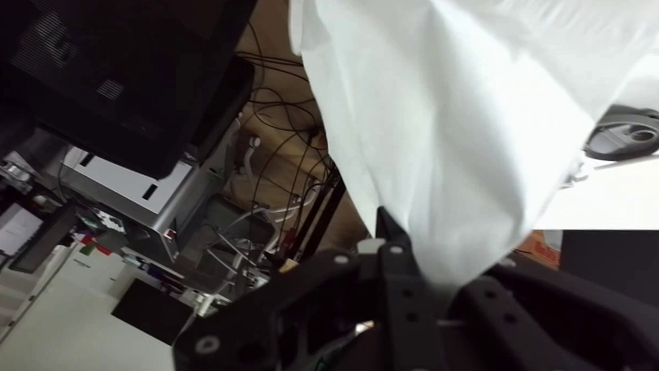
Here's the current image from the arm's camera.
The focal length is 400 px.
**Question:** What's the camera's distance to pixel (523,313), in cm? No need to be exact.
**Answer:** roughly 9 cm

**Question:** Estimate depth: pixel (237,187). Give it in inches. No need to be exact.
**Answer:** roughly 110 in

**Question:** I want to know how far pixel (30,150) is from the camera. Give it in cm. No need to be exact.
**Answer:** roughly 174 cm

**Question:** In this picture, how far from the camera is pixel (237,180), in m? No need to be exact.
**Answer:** roughly 2.70 m

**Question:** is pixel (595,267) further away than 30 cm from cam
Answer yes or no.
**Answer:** yes

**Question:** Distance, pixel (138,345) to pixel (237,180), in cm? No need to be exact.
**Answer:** roughly 221 cm

